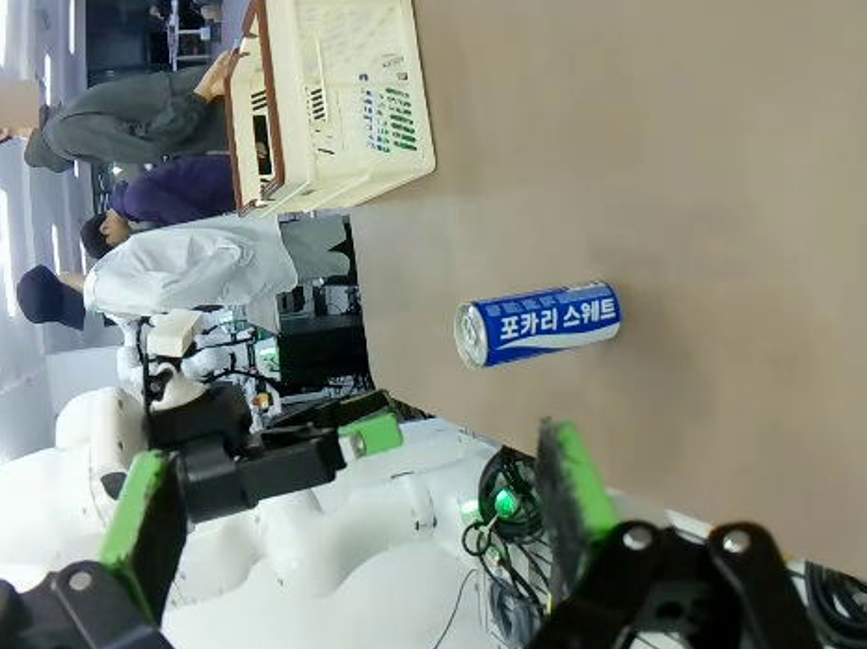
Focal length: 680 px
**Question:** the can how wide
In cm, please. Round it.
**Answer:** 5

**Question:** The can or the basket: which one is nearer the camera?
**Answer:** can

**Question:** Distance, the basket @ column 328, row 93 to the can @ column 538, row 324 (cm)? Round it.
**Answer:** 42

